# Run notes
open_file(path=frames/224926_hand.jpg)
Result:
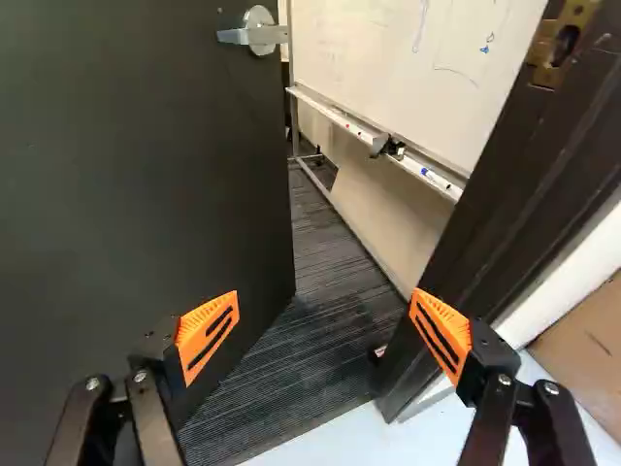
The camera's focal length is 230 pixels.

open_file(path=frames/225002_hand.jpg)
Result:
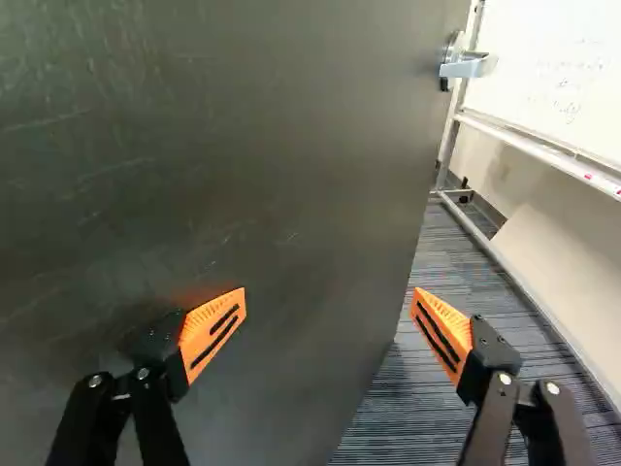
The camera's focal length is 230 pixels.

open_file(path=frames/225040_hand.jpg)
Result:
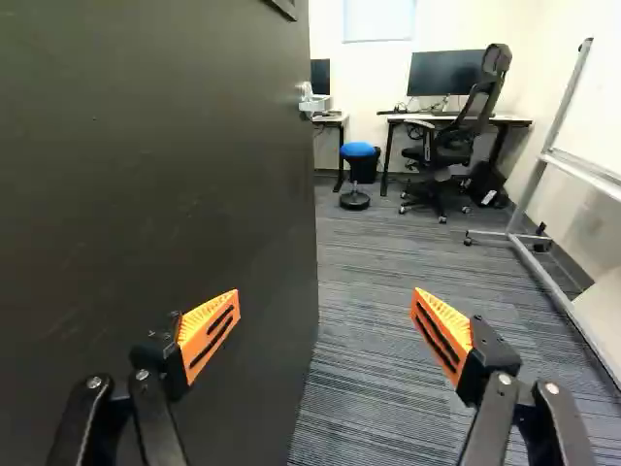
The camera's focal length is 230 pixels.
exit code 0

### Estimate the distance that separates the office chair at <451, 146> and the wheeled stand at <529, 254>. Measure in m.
Somewhere around 0.985 metres.

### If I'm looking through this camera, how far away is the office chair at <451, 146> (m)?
Depth: 1.855 metres.

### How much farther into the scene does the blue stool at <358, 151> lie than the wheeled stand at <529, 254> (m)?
About 0.526 metres.

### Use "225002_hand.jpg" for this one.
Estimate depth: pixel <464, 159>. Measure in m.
Maybe 1.992 metres.

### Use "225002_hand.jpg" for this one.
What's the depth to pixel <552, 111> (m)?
Its depth is about 0.866 metres.

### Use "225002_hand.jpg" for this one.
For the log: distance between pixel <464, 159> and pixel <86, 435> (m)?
Best guess: 2.471 metres.

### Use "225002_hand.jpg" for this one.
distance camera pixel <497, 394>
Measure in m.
Its depth is about 0.097 metres.

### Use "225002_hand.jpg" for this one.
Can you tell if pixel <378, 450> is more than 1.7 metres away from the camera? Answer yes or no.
no

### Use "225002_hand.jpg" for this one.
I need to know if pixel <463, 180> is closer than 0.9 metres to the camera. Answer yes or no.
no

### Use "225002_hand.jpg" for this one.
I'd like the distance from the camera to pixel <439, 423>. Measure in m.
It's roughly 0.793 metres from the lens.

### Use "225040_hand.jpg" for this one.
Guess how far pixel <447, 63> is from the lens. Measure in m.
About 2.045 metres.

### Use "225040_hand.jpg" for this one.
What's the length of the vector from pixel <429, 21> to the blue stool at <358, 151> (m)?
About 1.452 metres.

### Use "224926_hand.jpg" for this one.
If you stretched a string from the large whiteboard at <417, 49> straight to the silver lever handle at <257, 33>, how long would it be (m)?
Just about 0.564 metres.

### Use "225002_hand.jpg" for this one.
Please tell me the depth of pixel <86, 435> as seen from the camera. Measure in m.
The depth is 0.081 metres.

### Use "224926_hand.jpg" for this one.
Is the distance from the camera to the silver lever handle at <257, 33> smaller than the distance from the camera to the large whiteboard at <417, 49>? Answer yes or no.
yes

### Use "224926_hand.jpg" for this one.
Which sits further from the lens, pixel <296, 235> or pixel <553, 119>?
pixel <296, 235>

